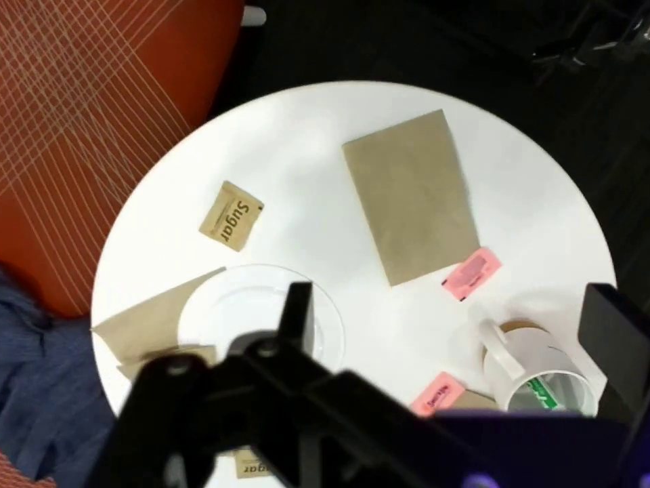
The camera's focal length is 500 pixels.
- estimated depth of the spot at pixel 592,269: 53.7 cm
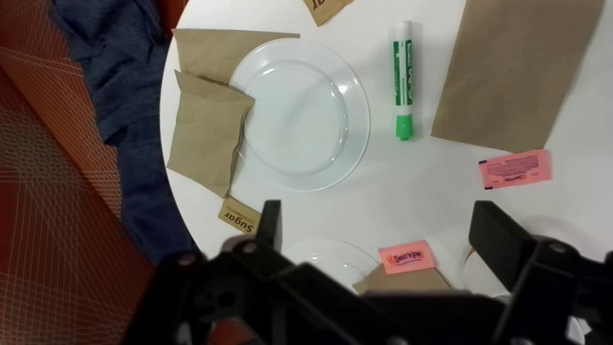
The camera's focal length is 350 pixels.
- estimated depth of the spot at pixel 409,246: 43.1 cm
